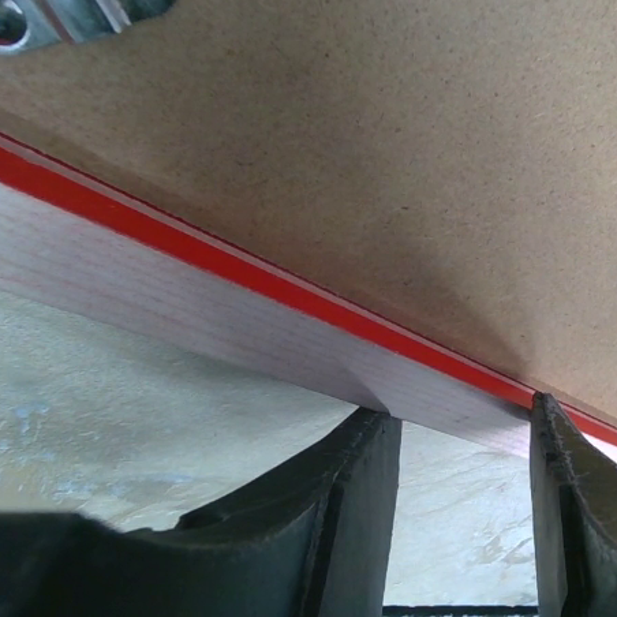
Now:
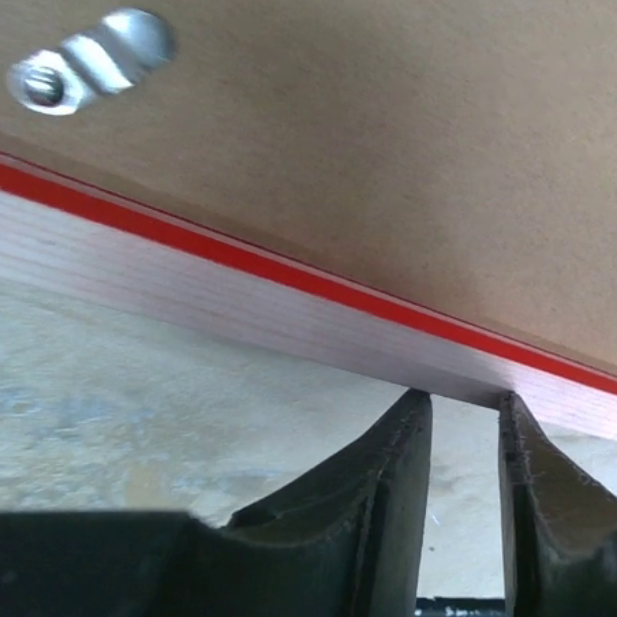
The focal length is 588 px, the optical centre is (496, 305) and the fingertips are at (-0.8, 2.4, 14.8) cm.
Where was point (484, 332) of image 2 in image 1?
[451, 355]
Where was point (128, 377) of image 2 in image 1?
[23, 365]
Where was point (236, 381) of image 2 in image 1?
[159, 378]
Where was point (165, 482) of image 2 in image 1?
[46, 485]
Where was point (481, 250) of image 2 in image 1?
[467, 271]
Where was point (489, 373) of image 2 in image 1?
[446, 396]
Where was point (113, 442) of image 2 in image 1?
out of view
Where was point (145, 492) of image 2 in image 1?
[17, 495]
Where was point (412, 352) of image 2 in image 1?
[379, 373]
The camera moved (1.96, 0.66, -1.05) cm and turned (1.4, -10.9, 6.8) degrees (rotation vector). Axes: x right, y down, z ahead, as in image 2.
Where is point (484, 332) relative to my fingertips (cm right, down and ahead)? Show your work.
Match in image 1: (451, 355)
Lens distortion: small
Corrected for the turn = (451, 355) rotated by (-1.4, 10.9, -6.8) degrees = (570, 368)
Parallax in x = 570 - 484 = 86 px
Pixels from centre = 570 - 496 = 74 px
Depth = (focal length * move right - pixels from centre * move ahead) / parallax = (588 * 1.96 - 74 * (-1.05)) / 86 = (1152.48 - (-77.7)) / 86 = 1230.18 / 86 = 14.3 cm
Right of the camera = (x - centre x) * depth / focal length = (484 - 496) * 14.3 / 588 = -0.3 cm
Down from the camera = (y - centre y) * depth / focal length = (332 - 305) * 14.3 / 588 = 0.7 cm
From the fingertips = (right, down, depth) - fingertips = (-0.3, 0.7, 14.3) - (-0.8, 2.4, 14.8) = (0.5, -1.7, -0.5) cm
Between the fingers? maybe
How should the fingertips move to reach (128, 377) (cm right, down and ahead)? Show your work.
Match in image 1: (23, 365)
Lens distortion: small
Corrected for the turn = (23, 365) rotated by (-1.4, 10.9, -6.8) degrees = (193, 415)
Parallax in x = 193 - 128 = 65 px
Pixels from centre = 193 - 496 = -303 px
Depth = (focal length * move right - pixels from centre * move ahead) / parallax = (588 * 1.96 - (-303) * (-1.05)) / 65 = (1152.48 - 318.15) / 65 = 834.33 / 65 = 12.8 cm
Right of the camera = (x - centre x) * depth / focal length = (128 - 496) * 12.8 / 588 = -8.0 cm
Down from the camera = (y - centre y) * depth / focal length = (377 - 305) * 12.8 / 588 = 1.6 cm
From the fingertips = (right, down, depth) - fingertips = (-8.0, 1.6, 12.8) - (-0.8, 2.4, 14.8) = (-7.2, -0.8, -2.0) cm
Between the fingers? no
